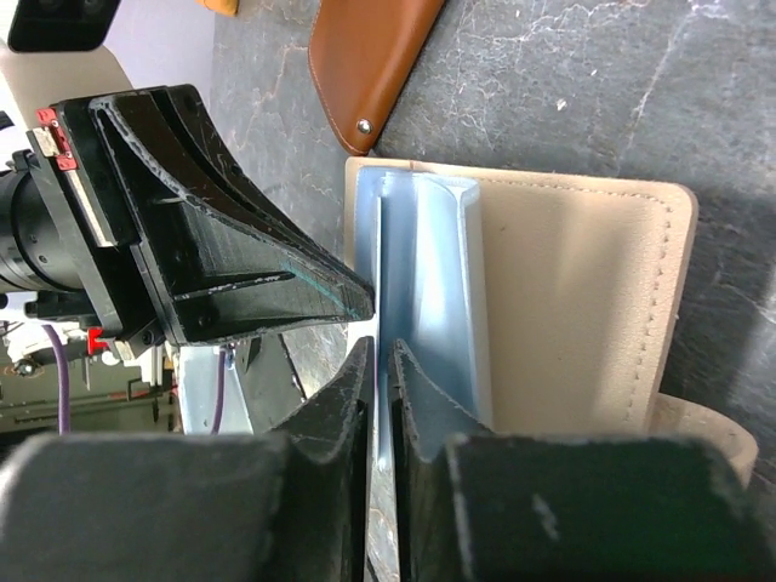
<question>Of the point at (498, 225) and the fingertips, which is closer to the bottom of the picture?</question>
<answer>the fingertips</answer>
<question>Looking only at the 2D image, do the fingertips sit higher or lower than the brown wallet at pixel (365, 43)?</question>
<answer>lower</answer>
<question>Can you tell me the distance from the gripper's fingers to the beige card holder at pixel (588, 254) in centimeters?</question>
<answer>7.3</answer>
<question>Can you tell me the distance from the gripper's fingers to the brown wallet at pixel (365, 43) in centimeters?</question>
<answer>12.1</answer>
